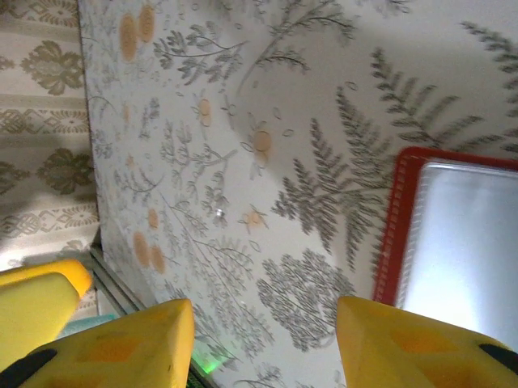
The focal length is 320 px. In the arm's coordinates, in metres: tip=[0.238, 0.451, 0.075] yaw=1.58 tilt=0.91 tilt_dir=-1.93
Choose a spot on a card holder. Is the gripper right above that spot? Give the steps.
Card holder: at (453, 234)
Spot straight below the gripper: (371, 264)
Error right in the image ~ 0.030 m
Error up in the image ~ 0.019 m
Image right, in the arm's axes = (cos(yaw), sin(yaw)) = (cos(1.58), sin(1.58)) = (-0.009, 1.000)
Image up, in the arm's axes = (-sin(yaw), cos(yaw)) = (-1.000, -0.009)
Move = error right * image right + error up * image up = 0.030 * (-0.009, 1.000) + 0.019 * (-1.000, -0.009) = (-0.019, 0.030) m
Goal = tip + move = (0.238, 0.451) + (-0.019, 0.030) = (0.219, 0.481) m
Distance to move = sqrt((-0.019)**2 + 0.030**2) = 0.036 m
Lined up (within 0.02 m)? 0.036 >= 0.02, so no
